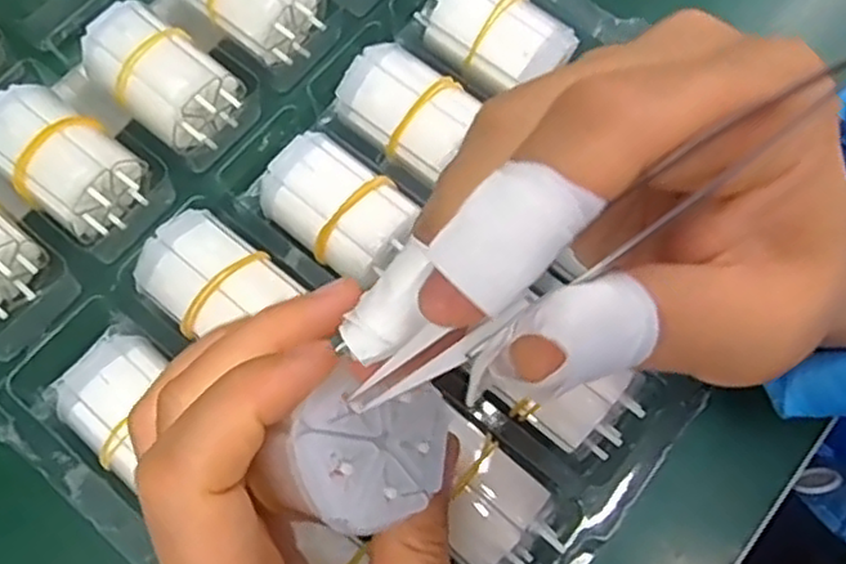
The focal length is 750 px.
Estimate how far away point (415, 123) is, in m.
0.286
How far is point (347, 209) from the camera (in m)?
0.272
